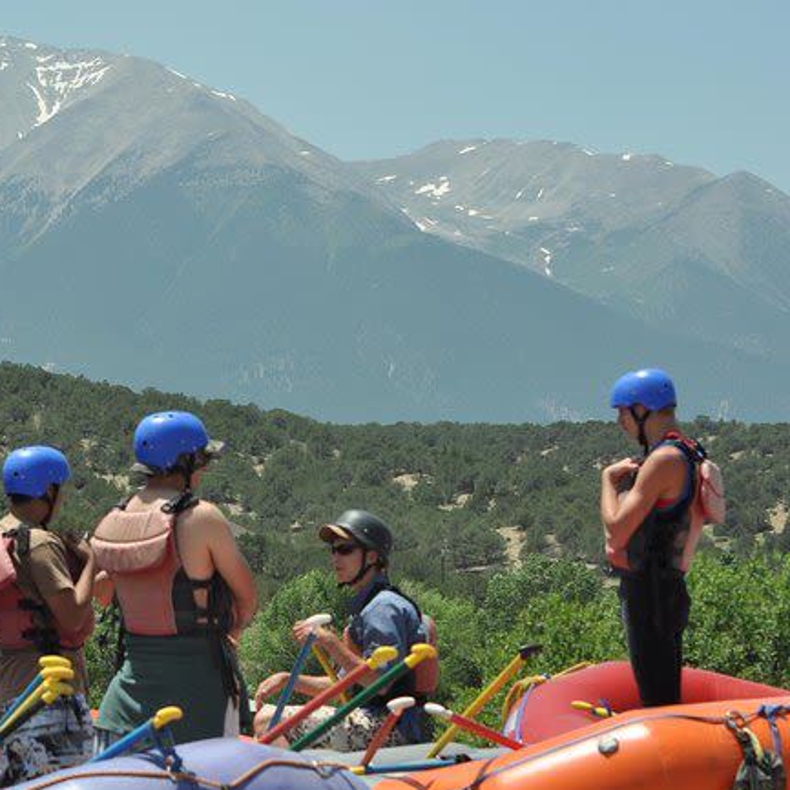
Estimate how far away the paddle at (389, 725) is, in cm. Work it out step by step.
Opposite edges: (412, 697), (360, 768)
Real size ≈ 31.5 cm
Apparent size = √((412 − 360)² + (768 − 697)²) = 88 px
Focal length ≈ 3960 px
Depth = focal length × real size / apparent size = 3960 × 31.5 / 88 = 1417.5 cm
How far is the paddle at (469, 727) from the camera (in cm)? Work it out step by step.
Opposite edges: (423, 706), (522, 747)
Real size ≈ 38.4 cm
Apparent size = √((522 − 423)² + (747 − 706)²) = 107 px
Depth = focal length × real size / apparent size = 3960 × 38.4 / 107 = 1421.2 cm
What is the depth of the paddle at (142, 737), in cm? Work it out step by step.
Opposite edges: (98, 761), (179, 708)
Real size ≈ 27.4 cm
Apparent size = √((179 − 98)² + (761 − 708)²) = 97 px
Depth = focal length × real size / apparent size = 3960 × 27.4 / 97 = 1118.6 cm
